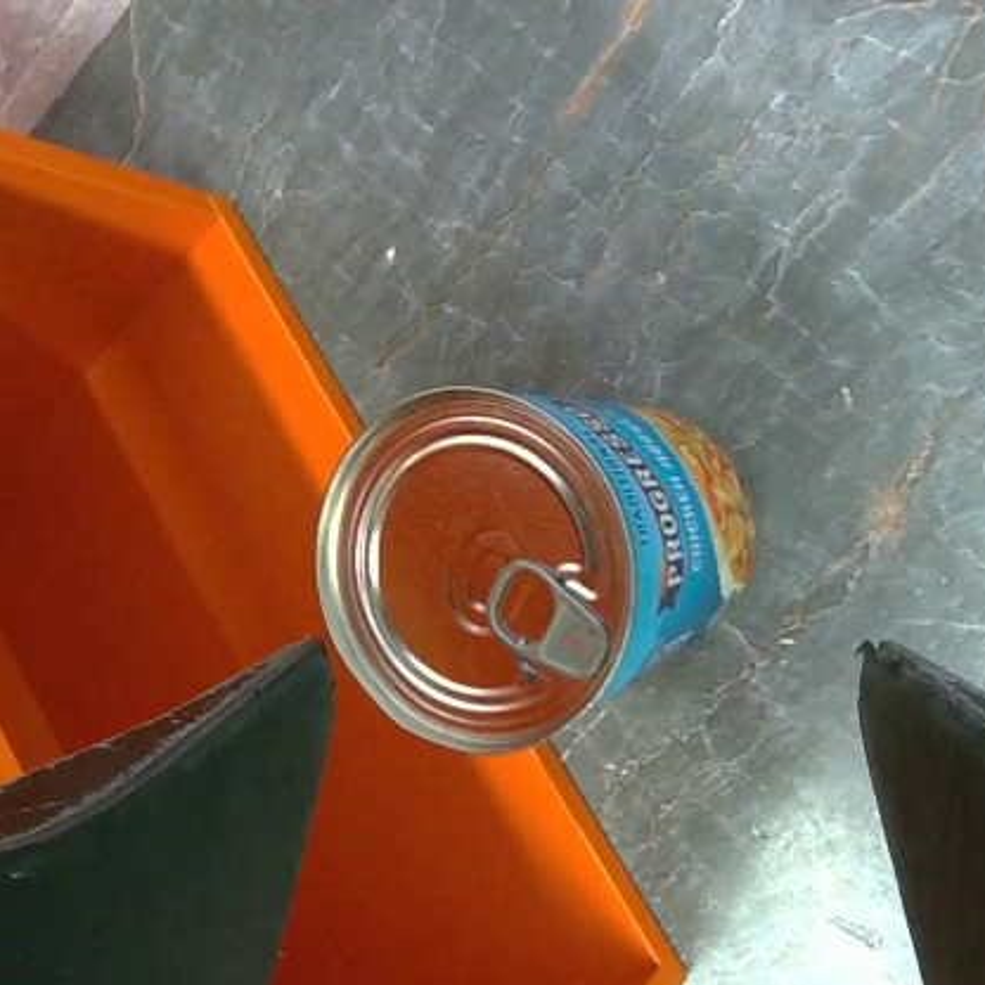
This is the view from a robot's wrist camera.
Right now, the blue-labelled can is 0.068 m from the gripper tips.
